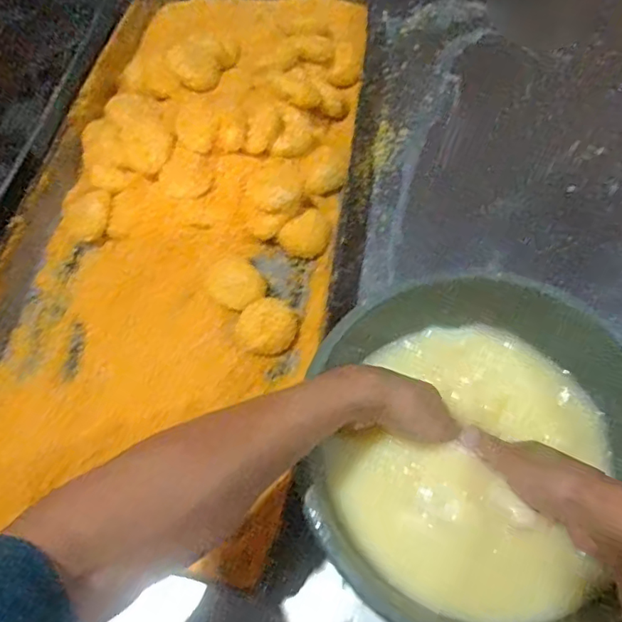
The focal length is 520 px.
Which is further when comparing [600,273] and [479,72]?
[479,72]

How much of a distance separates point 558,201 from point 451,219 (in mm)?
141

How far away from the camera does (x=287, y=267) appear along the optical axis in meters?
0.618

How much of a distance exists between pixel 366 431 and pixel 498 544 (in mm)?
131

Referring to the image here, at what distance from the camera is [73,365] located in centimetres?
56.9

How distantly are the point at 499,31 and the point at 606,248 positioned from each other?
408 millimetres

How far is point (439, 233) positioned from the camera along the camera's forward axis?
25.08 inches

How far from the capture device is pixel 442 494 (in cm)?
42.4

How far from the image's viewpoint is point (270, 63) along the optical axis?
676 millimetres

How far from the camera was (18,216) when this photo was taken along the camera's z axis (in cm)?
59.5

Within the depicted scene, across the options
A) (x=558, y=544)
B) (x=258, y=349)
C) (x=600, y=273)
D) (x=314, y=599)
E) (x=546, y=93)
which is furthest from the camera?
(x=546, y=93)

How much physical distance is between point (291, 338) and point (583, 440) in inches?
11.52

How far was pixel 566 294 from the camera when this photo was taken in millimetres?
587

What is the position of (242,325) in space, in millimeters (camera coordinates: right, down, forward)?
(-73, 16, 551)

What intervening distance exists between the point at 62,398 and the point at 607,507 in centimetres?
50.4

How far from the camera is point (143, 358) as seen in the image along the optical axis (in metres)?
0.567

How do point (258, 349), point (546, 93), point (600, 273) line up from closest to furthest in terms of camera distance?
point (258, 349), point (600, 273), point (546, 93)

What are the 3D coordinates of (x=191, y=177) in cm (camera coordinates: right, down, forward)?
(-14.1, -15.7, 60.7)

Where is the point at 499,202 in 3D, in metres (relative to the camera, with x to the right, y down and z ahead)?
(0.239, -0.138, 0.655)

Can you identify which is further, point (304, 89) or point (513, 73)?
point (513, 73)

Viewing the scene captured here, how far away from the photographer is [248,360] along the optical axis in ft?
1.814

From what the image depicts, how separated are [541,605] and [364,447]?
16.7 cm
